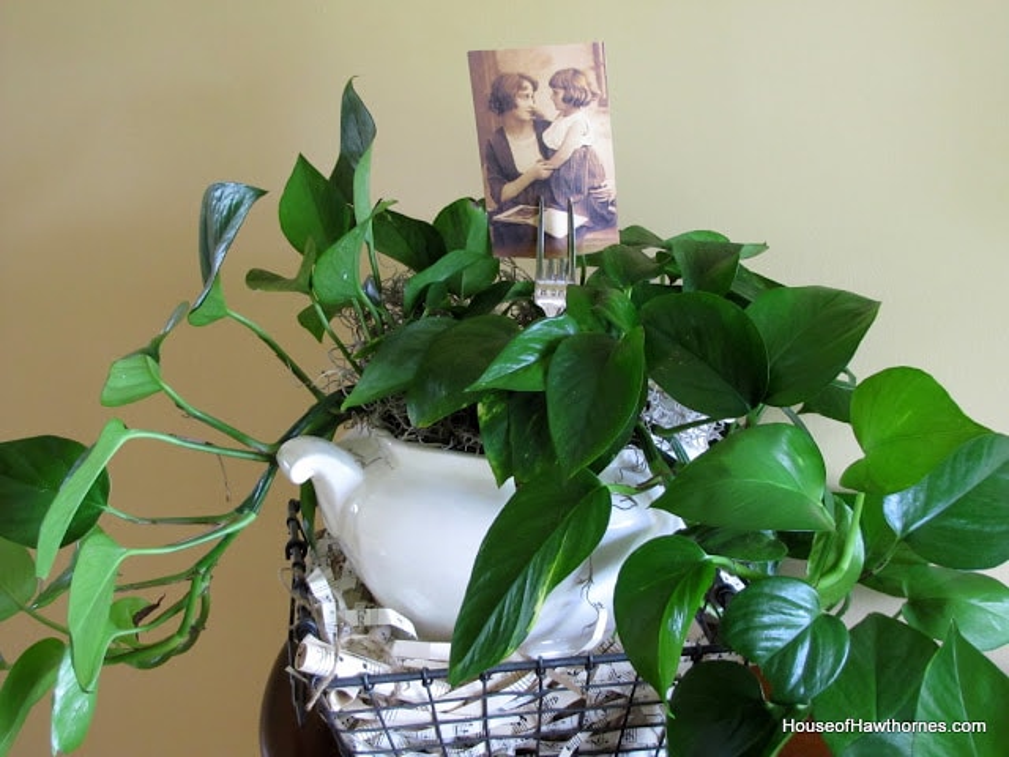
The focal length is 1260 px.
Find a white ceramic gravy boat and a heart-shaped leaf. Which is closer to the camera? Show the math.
White ceramic gravy boat: at (448, 527), depth ≈ 74.6 cm
Heart-shaped leaf: at (525, 566), depth ≈ 65.7 cm
Comparison: 65.7 < 74.6
Closer to the camera: heart-shaped leaf
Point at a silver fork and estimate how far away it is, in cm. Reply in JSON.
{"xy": [554, 268], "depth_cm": 81.5}
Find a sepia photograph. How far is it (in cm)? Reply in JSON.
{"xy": [546, 147], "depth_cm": 79.8}
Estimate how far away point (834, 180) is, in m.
0.978
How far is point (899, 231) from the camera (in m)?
0.962
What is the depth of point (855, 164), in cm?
97.2
